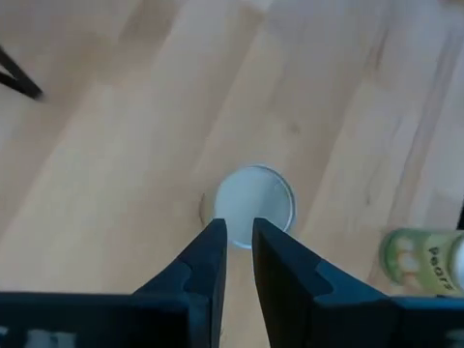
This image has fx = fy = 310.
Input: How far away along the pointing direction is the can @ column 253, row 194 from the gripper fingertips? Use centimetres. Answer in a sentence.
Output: Counting only the direction the gripper points, the can @ column 253, row 194 is ahead of the jaw tips by 13.6 centimetres.
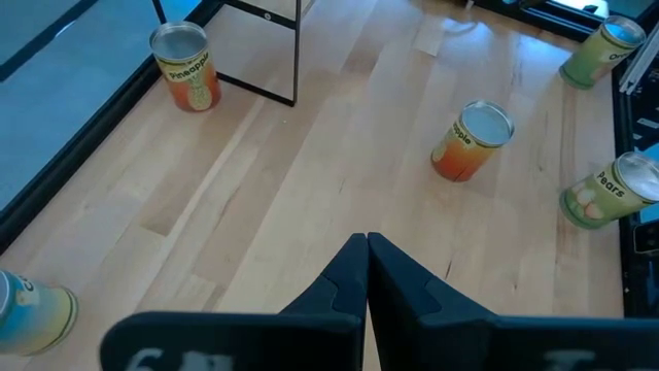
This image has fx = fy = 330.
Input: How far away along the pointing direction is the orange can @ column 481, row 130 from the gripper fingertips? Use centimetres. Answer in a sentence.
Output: Counting only the direction the gripper points, the orange can @ column 481, row 130 is ahead of the jaw tips by 30.6 centimetres.
